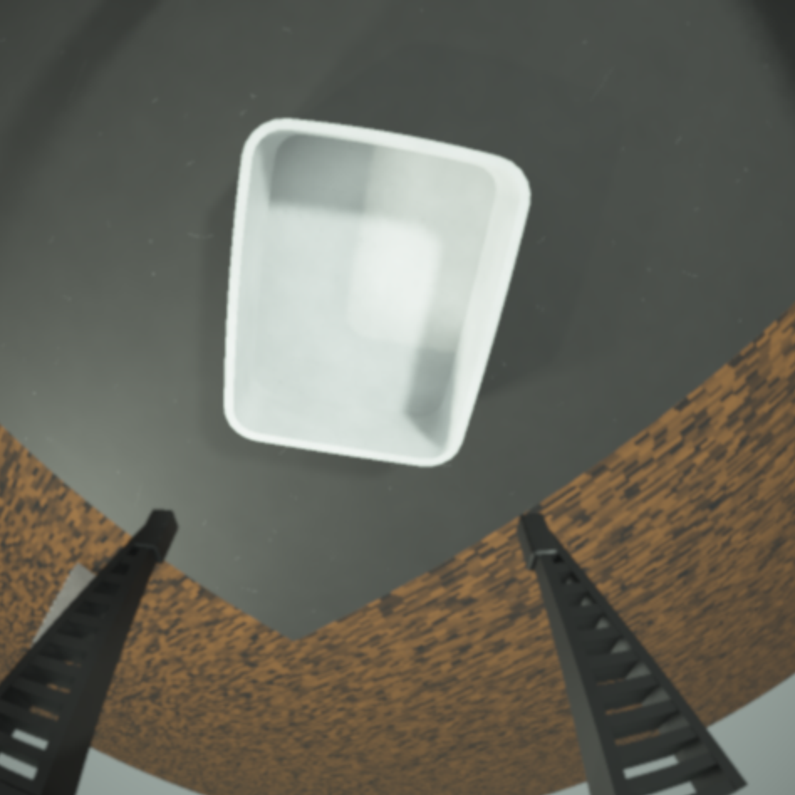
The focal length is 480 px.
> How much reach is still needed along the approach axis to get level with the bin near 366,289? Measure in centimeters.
29.5cm.
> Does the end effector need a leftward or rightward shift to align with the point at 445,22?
Right.
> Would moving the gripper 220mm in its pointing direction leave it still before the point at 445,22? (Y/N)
Y.
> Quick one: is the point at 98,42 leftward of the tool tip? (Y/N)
Y.
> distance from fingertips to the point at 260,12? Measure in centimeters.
38.0cm.
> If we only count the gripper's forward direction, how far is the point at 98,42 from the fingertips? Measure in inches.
11.8in.
